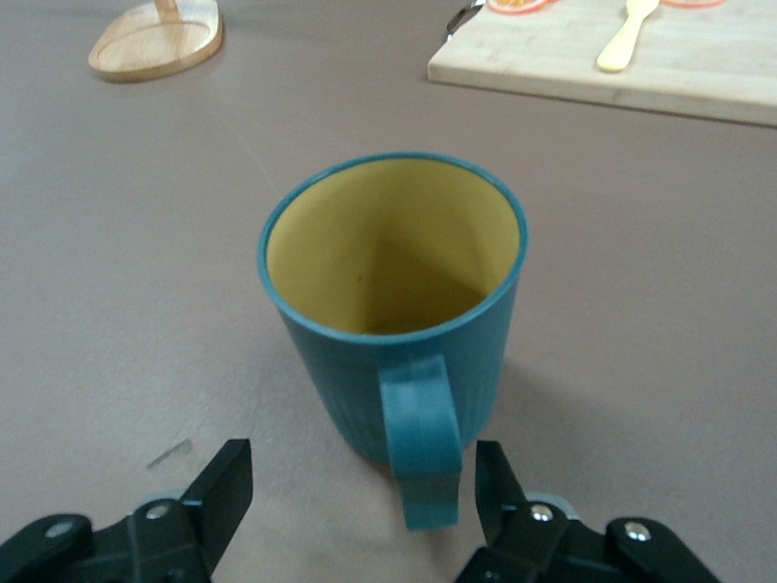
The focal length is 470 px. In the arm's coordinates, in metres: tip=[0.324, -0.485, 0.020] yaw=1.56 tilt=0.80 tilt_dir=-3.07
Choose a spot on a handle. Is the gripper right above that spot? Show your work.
Handle: pixel (419, 412)
Where the gripper would land: (372, 499)
Offset right in the image ≈ 0.022 m
Offset up in the image ≈ -0.006 m, after correcting for the viewing angle (in raw pixels, the point is above the landing spot)
Image right, in the arm's axes = (cos(yaw), sin(yaw)) = (cos(1.56), sin(1.56)) = (0.011, 1.000)
Image up, in the arm's axes = (-sin(yaw), cos(yaw)) = (-1.000, 0.011)
Move = offset right × image right + offset up × image up = 0.022 × (0.011, 1.000) + (-0.006) × (-1.000, 0.011) = (0.006, 0.022) m
Goal = tip + move = (0.324, -0.485) + (0.006, 0.022) = (0.330, -0.463) m
Distance to move = √(0.006² + 0.022²) = 0.023 m
Lined up (within 0.02 m)? 0.023 ≥ 0.02, so no
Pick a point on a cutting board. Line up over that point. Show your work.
Cutting board: pixel (705, 61)
Where the gripper would land: (372, 499)
Offset right in the image ≈ 0.252 m
Offset up in the image ≈ 0.305 m
Image right, in the arm's axes = (cos(yaw), sin(yaw)) = (cos(1.56), sin(1.56)) = (0.011, 1.000)
Image up, in the arm's axes = (-sin(yaw), cos(yaw)) = (-1.000, 0.011)
Move = offset right × image right + offset up × image up = 0.252 × (0.011, 1.000) + 0.305 × (-1.000, 0.011) = (-0.302, 0.255) m
Goal = tip + move = (0.324, -0.485) + (-0.302, 0.255) = (0.022, -0.230) m
Distance to move = √((-0.302)² + 0.255²) = 0.395 m
Lined up to begin with (within 0.02 m)? 0.395 ≥ 0.02, so no
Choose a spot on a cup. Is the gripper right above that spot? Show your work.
Cup: pixel (392, 254)
Where the gripper would land: (372, 499)
Offset right in the image ≈ 0.013 m
Offset up in the image ≈ 0.088 m
Image right, in the arm's axes = (cos(yaw), sin(yaw)) = (cos(1.56), sin(1.56)) = (0.011, 1.000)
Image up, in the arm's axes = (-sin(yaw), cos(yaw)) = (-1.000, 0.011)
Move = offset right × image right + offset up × image up = 0.013 × (0.011, 1.000) + 0.088 × (-1.000, 0.011) = (-0.088, 0.014) m
Goal = tip + move = (0.324, -0.485) + (-0.088, 0.014) = (0.236, -0.471) m
Distance to move = √((-0.088)² + 0.014²) = 0.089 m
Lined up (within 0.02 m)? 0.089 ≥ 0.02, so no
